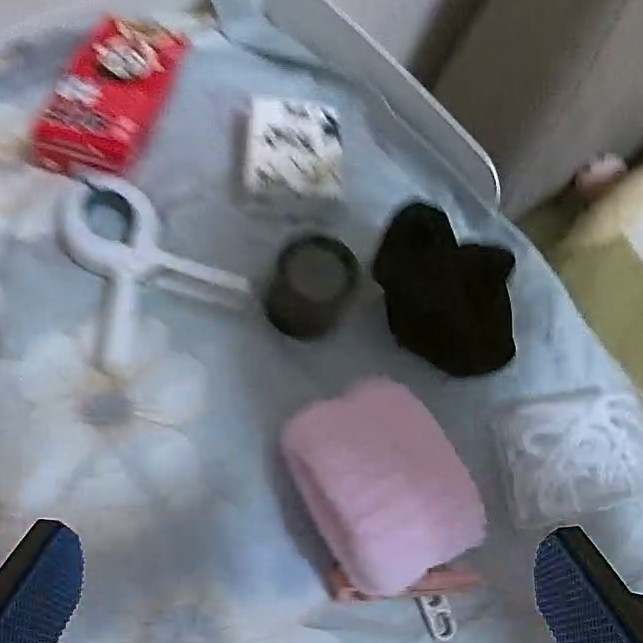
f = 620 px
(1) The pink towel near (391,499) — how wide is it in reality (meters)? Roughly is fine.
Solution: 0.06
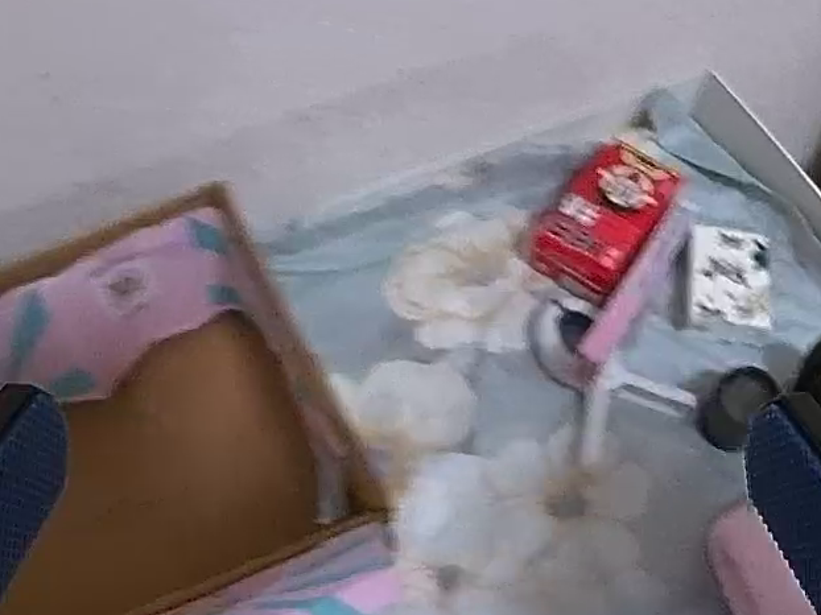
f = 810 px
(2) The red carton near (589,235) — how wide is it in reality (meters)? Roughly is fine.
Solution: 0.05
